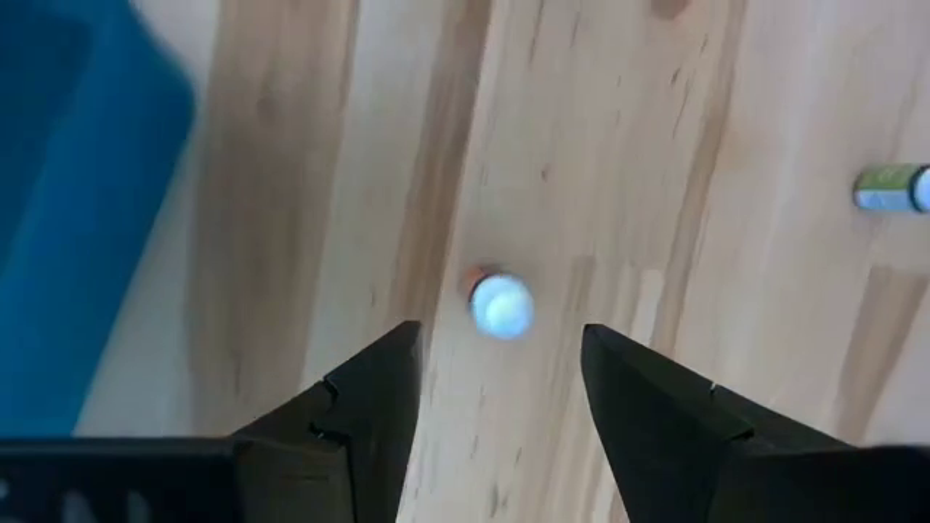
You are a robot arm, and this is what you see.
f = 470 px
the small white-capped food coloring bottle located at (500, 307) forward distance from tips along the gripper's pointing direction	2.6 cm.
